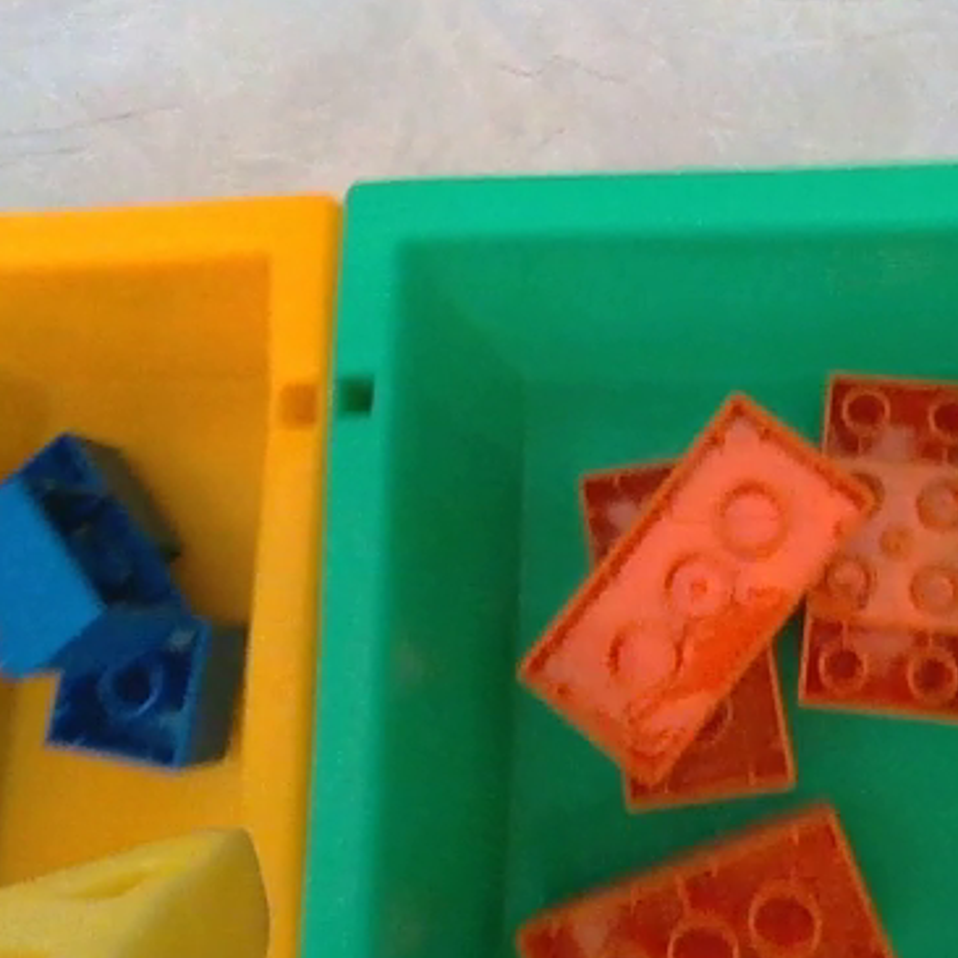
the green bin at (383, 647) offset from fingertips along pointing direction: 56 millimetres.
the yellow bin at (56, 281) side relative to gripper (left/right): Left.
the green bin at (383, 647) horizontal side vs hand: Left.
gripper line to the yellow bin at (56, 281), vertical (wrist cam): Up 28 millimetres.
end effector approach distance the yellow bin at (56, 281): 105 millimetres.
